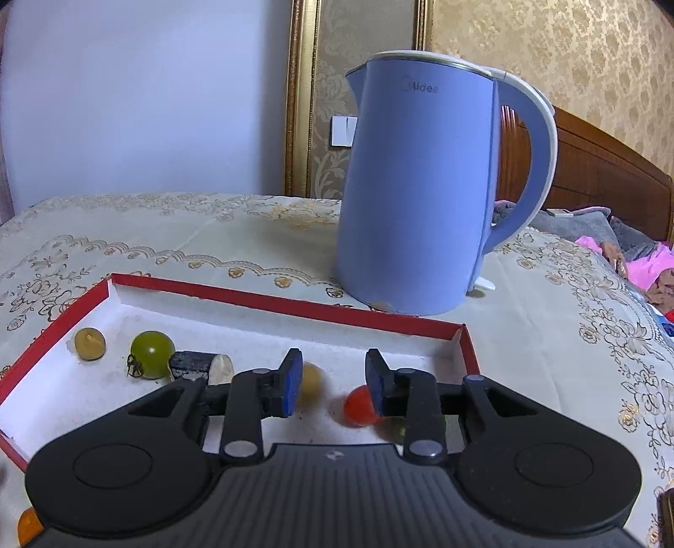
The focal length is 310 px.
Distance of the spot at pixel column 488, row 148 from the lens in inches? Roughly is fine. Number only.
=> 9
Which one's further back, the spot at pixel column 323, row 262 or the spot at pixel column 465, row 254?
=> spot at pixel column 323, row 262
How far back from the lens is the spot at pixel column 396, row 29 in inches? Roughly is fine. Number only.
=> 27
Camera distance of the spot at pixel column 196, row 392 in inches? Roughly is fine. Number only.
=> 3
